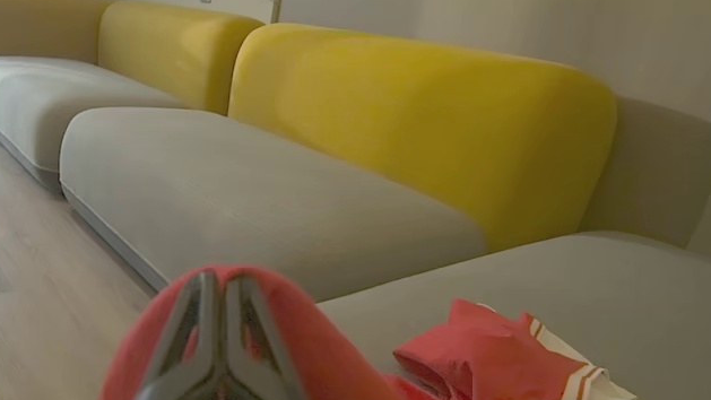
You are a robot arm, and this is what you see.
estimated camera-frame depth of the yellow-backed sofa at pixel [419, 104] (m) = 1.37
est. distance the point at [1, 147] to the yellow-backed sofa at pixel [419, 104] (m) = 1.83
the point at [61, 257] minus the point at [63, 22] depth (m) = -1.17
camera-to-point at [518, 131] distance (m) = 1.24
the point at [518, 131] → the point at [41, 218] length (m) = 1.34
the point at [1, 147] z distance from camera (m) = 2.14
